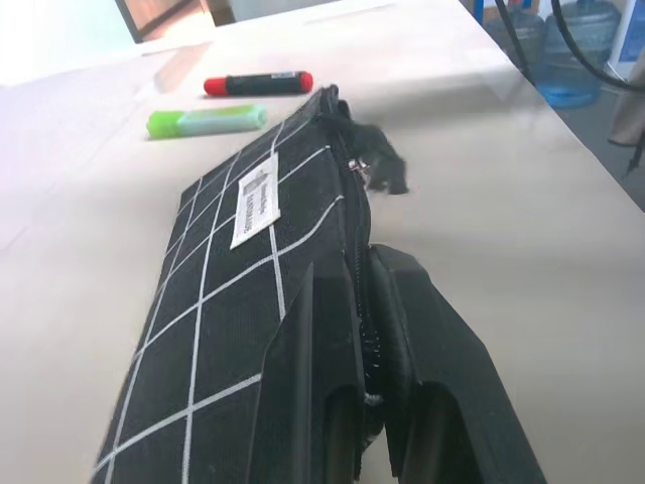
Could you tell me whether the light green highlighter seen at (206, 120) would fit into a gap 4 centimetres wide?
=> yep
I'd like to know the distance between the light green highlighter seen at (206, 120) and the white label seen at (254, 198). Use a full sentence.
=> In the real scene, the light green highlighter seen at (206, 120) and the white label seen at (254, 198) are separated by 24.3 centimetres, point to point.
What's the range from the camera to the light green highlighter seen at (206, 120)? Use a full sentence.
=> The light green highlighter seen at (206, 120) lies at roughly 38.7 centimetres from the camera.
